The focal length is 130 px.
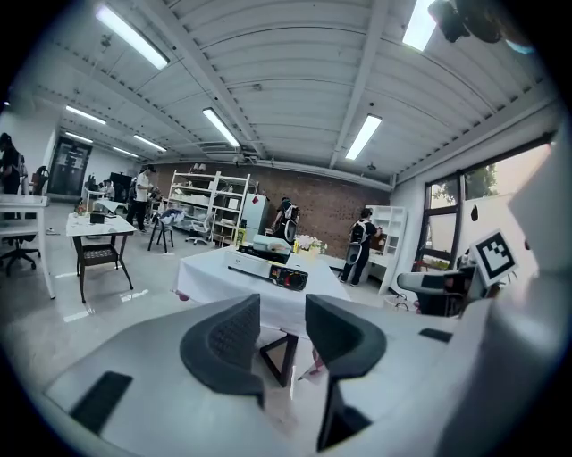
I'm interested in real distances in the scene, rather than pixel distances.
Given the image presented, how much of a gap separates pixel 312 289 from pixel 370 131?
2.262 m

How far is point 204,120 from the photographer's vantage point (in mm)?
2358

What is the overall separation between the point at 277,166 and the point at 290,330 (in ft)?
12.716

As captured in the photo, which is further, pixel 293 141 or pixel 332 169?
pixel 332 169

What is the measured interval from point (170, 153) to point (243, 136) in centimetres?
364.3

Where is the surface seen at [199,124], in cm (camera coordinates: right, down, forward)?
(-214.0, -262.0, 253.4)

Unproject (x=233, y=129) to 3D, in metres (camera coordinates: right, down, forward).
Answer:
(-1.237, -2.379, 2.691)

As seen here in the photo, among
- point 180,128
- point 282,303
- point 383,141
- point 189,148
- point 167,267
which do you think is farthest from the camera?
point 189,148

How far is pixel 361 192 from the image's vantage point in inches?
137.98

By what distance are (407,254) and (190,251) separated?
4.755 meters

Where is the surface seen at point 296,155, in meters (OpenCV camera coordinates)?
(0.310, -2.105, 3.587)

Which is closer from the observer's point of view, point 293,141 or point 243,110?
point 243,110

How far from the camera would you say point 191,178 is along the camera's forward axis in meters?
3.801

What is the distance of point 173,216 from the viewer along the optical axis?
2010 millimetres

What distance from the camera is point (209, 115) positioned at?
175.5 centimetres

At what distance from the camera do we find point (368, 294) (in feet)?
7.637

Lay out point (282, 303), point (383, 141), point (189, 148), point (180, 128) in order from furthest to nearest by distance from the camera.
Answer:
point (189, 148)
point (180, 128)
point (383, 141)
point (282, 303)

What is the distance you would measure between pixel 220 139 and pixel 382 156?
4.189 m

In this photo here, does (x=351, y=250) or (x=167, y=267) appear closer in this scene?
(x=167, y=267)

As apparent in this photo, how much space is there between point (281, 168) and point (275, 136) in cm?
98.3

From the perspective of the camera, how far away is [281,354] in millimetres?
755

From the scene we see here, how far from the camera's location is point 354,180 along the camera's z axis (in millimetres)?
3327

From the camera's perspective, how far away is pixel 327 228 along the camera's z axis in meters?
3.670
